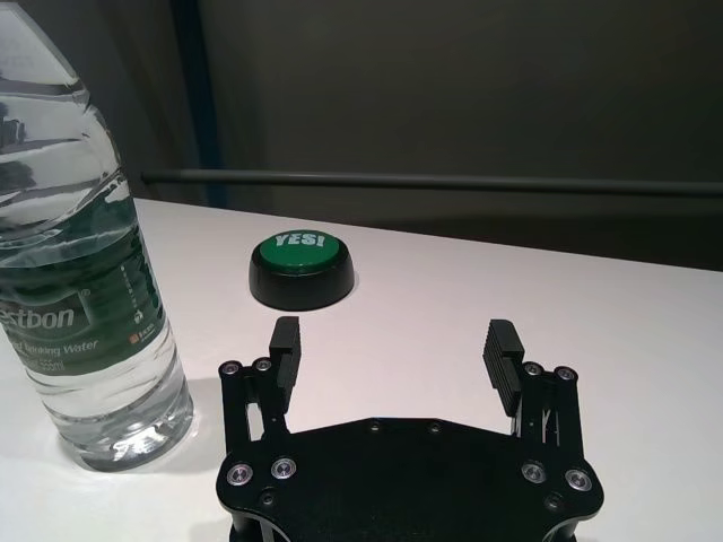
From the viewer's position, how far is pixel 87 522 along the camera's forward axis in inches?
7.99

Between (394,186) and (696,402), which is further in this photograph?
(394,186)

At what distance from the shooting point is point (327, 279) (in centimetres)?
34.3

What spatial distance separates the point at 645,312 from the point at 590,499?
0.302 meters

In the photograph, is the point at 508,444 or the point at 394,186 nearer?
the point at 508,444

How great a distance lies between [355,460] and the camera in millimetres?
104

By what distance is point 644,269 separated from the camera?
0.402 m

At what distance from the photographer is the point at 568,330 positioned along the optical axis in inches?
12.80

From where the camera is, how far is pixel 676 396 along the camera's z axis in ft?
0.880

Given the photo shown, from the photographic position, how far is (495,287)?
37.6cm

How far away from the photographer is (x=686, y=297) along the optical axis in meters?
0.362

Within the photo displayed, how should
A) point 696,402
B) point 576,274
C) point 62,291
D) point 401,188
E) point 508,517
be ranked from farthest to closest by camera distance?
point 401,188 → point 576,274 → point 696,402 → point 62,291 → point 508,517

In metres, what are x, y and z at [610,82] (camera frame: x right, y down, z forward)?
(0.437, -0.342, 0.782)

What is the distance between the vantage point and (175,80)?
888mm

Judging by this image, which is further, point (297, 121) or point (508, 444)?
point (297, 121)

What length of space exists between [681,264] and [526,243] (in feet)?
1.067

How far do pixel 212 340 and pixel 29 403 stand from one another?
11.1cm

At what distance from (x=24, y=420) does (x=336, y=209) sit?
31.12 inches

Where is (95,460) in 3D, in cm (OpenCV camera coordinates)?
(-13.4, 9.2, 21.9)

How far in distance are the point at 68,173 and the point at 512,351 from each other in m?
0.167

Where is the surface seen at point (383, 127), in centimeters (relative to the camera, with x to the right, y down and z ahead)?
(3.8, -29.5, 88.1)

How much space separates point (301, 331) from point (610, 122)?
772 millimetres

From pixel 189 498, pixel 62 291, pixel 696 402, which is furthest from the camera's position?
pixel 696 402
